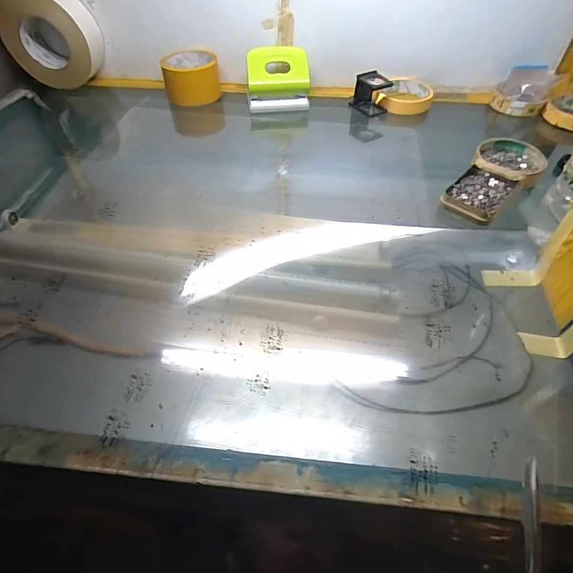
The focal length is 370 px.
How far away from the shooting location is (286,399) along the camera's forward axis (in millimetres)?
468

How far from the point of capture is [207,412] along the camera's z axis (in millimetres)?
452

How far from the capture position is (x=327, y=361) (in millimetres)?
505

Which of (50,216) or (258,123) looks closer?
(258,123)

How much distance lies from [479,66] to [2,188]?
938mm

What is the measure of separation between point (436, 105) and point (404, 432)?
1.735 feet

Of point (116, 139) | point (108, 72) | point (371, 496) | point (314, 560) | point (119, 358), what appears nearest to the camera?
point (371, 496)

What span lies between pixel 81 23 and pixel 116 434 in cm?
65.0

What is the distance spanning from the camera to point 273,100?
60.2 cm

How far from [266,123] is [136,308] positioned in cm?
37.4

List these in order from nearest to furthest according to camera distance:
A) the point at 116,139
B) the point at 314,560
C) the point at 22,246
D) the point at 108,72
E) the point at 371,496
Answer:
the point at 371,496
the point at 314,560
the point at 22,246
the point at 108,72
the point at 116,139

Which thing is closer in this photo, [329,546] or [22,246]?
[329,546]

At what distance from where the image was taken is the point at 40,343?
0.49 meters

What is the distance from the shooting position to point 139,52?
656 mm

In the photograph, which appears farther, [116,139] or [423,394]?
[116,139]

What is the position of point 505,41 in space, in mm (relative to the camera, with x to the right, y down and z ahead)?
(359, -402, 606)

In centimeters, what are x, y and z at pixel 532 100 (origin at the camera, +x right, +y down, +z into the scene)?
(41.2, -31.2, 62.2)

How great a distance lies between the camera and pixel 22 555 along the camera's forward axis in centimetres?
46.0

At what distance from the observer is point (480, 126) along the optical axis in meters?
0.67

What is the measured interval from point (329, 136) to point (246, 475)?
1.875 feet

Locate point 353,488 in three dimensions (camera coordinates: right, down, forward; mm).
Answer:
(44, 135, 252)

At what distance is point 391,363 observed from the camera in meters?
0.51

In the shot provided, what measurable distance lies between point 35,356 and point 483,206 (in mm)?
604
